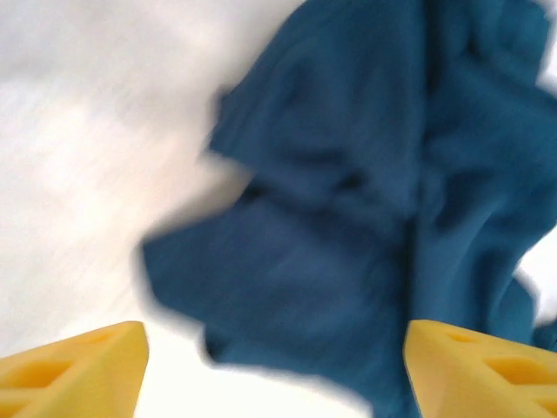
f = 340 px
* **required lateral move for the navy cloth at column 365, row 192:** Right
* **the navy cloth at column 365, row 192 depth along approach from the jaw tips:** 9.1 centimeters
